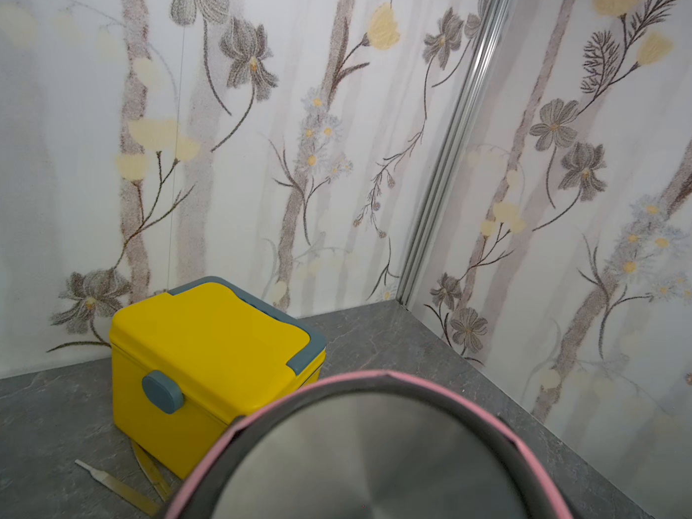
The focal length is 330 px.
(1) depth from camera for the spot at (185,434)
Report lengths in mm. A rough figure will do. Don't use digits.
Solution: three hundred sixty-six millimetres
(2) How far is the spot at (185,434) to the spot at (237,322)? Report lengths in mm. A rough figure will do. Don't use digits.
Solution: one hundred seventeen millimetres
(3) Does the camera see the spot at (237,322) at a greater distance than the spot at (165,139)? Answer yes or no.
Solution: no
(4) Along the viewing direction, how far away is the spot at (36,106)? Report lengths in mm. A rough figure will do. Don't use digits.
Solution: four hundred millimetres
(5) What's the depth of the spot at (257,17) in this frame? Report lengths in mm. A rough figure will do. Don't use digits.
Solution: four hundred eighty-five millimetres
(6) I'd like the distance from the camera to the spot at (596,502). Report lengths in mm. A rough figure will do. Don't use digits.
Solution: five hundred fifteen millimetres
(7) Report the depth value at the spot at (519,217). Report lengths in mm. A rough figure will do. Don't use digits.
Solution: seven hundred seven millimetres
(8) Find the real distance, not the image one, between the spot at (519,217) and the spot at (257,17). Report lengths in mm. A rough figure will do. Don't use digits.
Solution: six hundred nine millimetres
